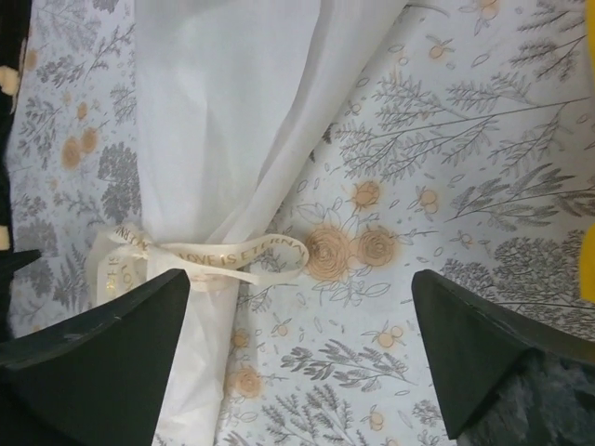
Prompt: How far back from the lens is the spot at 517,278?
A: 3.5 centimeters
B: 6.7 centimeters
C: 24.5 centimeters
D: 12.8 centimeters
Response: C: 24.5 centimeters

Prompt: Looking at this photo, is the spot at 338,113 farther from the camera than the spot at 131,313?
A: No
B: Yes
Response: B: Yes

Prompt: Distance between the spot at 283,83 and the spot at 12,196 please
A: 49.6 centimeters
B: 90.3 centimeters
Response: A: 49.6 centimeters

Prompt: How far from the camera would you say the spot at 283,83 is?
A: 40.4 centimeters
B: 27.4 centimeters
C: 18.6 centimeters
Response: B: 27.4 centimeters

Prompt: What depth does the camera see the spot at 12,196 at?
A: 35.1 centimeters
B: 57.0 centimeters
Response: B: 57.0 centimeters

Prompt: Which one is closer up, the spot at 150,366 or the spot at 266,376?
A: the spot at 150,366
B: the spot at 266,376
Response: A: the spot at 150,366

